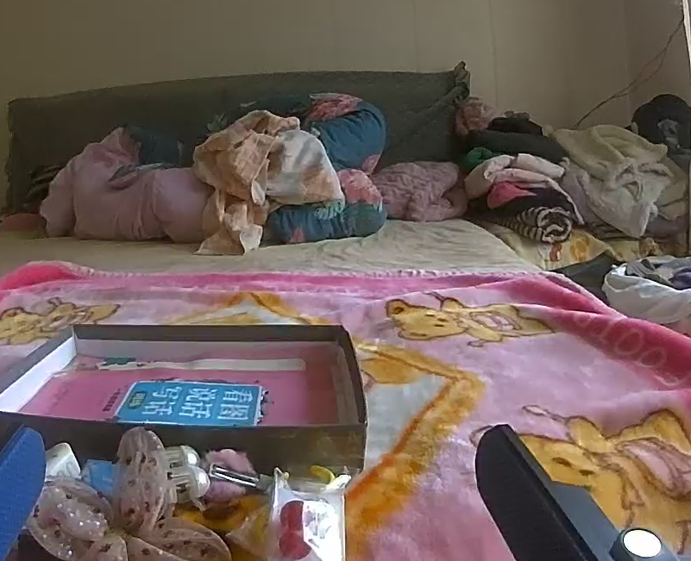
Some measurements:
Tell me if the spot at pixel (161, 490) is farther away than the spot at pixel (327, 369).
No.
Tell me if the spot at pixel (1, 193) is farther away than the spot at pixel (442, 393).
Yes.
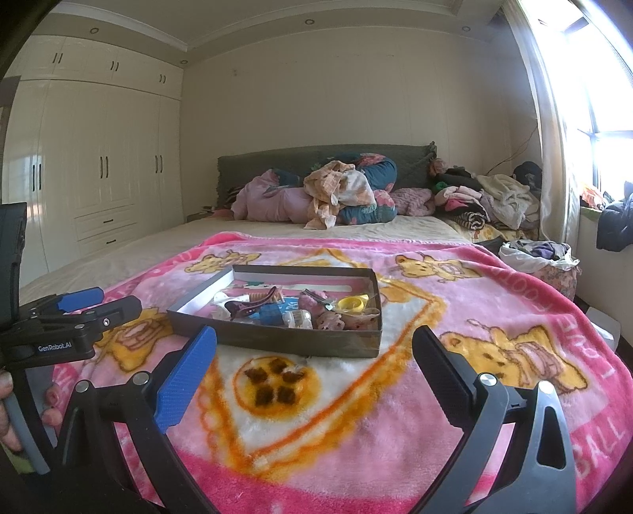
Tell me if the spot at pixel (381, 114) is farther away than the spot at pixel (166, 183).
No.
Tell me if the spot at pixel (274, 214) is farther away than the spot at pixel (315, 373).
Yes.
